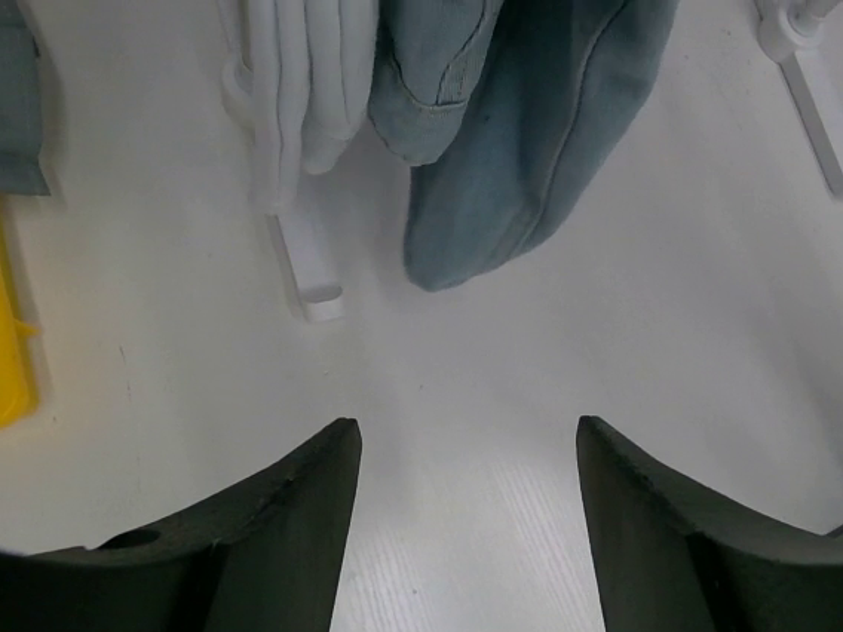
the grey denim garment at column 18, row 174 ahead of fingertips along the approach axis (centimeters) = 21.8
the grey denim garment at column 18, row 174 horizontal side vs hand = left
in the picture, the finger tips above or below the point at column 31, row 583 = above
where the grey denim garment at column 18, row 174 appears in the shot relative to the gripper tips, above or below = above
